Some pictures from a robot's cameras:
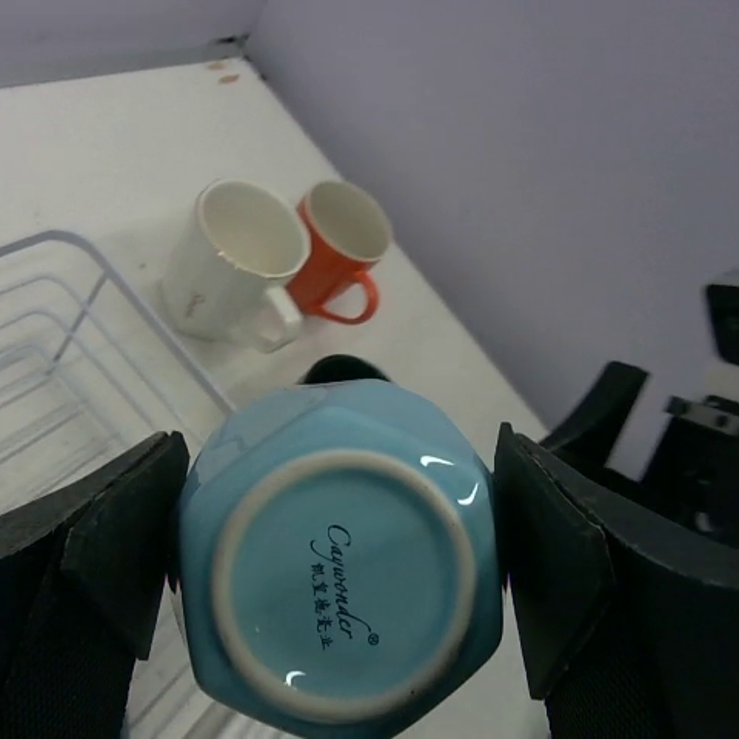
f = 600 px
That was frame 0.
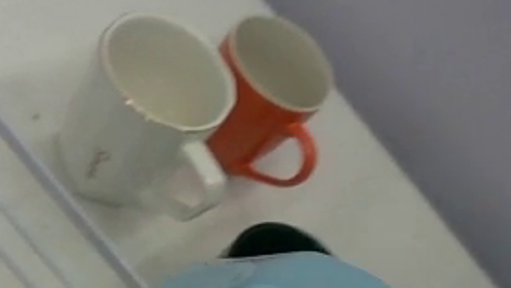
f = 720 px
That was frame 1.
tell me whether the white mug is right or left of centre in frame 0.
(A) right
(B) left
B
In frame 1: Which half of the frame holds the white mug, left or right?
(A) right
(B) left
B
